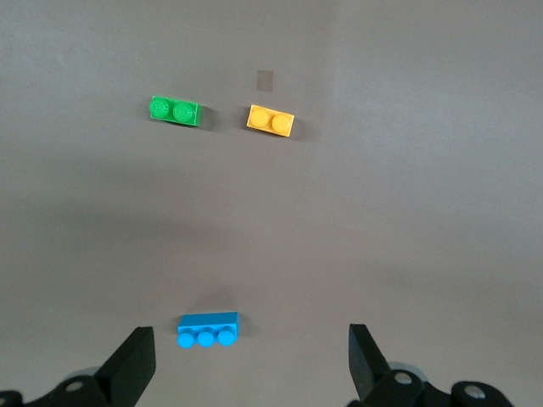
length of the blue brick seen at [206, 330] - 0.096 meters.
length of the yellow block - 0.059 meters.
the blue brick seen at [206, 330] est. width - 0.052 meters.
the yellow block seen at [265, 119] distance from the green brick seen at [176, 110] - 0.120 meters.
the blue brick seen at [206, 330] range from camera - 0.521 meters.
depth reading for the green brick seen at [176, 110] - 0.438 meters.
